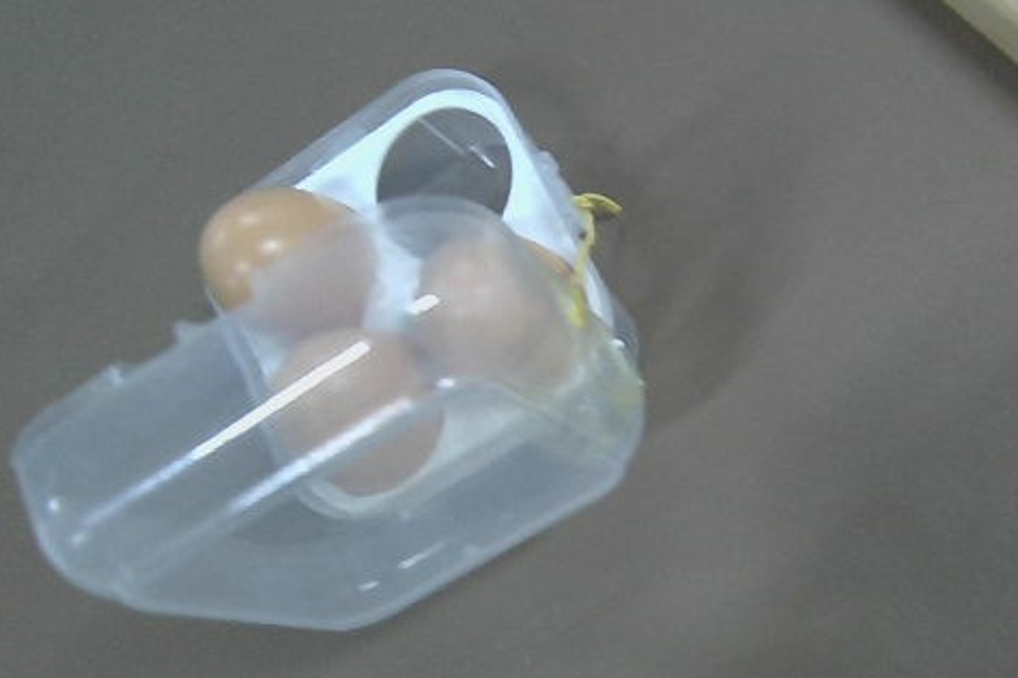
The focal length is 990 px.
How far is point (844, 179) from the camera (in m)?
0.273
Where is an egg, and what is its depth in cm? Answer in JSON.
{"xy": [347, 377], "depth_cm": 21.9}
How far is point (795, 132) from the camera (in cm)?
27.9
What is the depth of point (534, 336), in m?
0.234
